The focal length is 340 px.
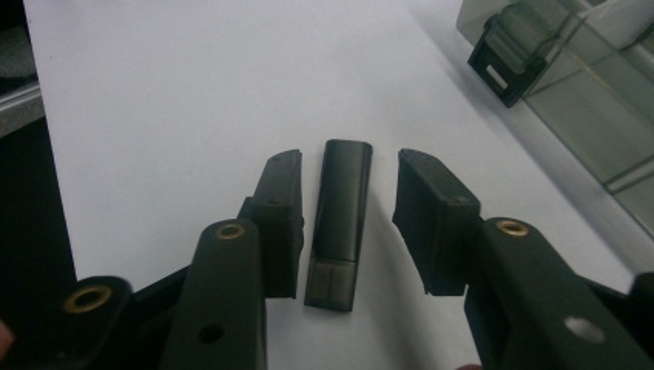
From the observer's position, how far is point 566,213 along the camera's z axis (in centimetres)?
12.0

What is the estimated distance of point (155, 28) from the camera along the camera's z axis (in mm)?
170

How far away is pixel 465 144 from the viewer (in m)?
0.134

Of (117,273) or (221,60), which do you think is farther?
(221,60)

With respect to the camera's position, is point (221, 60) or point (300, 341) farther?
point (221, 60)

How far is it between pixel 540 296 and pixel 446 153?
0.086 m

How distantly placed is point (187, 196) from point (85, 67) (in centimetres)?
9.4

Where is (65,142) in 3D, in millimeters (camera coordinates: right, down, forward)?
(-115, -19, 147)

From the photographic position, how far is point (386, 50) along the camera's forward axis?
6.10 inches

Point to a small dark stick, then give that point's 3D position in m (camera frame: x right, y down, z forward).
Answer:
(340,224), at (0.005, 0.013, 0.115)

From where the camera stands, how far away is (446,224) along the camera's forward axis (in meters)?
0.076

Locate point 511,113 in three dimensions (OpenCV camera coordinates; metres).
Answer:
(0.077, -0.030, 0.138)

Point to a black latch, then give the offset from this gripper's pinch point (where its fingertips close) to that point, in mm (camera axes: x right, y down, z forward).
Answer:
[503,57], offset (58, -57, 13)

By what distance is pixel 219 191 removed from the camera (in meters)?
0.132

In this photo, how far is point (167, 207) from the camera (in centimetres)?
13.1

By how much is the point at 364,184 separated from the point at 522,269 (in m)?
0.067

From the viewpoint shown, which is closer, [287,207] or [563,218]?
[287,207]

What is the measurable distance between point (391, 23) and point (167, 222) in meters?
0.135

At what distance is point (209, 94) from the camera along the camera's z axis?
0.151 metres
